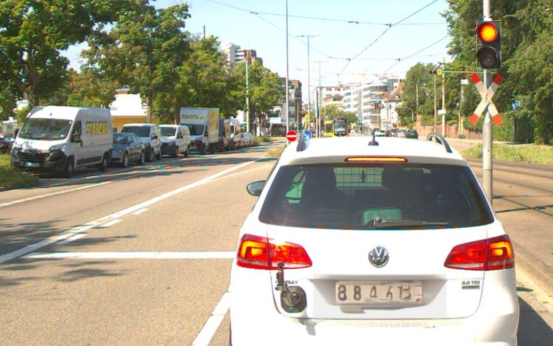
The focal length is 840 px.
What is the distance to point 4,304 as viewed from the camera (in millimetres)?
7559

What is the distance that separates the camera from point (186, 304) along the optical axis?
7.43 meters

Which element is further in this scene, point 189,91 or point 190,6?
point 189,91

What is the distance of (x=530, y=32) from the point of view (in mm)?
53525

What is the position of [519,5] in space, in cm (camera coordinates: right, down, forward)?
(1698, -1112, 5683)

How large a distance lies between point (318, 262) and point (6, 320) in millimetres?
3391

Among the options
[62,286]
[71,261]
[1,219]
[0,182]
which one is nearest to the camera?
[62,286]

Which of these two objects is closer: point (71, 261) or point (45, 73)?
point (71, 261)

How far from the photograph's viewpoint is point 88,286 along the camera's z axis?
8.48 meters

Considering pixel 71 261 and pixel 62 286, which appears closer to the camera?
pixel 62 286

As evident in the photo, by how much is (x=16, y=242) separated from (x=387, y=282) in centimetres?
848

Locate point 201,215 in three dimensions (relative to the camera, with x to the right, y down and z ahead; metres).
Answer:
(-1.30, 0.71, 15.06)

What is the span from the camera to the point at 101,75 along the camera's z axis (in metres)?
46.3

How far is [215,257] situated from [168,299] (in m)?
2.54

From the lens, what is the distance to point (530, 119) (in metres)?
61.5

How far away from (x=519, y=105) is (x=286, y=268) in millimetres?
57551

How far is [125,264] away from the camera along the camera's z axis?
386 inches

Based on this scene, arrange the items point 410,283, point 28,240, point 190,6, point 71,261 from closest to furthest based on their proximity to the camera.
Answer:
1. point 410,283
2. point 71,261
3. point 28,240
4. point 190,6

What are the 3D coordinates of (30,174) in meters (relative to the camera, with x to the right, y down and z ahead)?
(-9.22, 0.01, 32.62)

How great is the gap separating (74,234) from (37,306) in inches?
202

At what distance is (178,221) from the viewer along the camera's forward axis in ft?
46.5

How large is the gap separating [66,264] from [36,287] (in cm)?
137

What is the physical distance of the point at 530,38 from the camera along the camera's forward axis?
177 ft
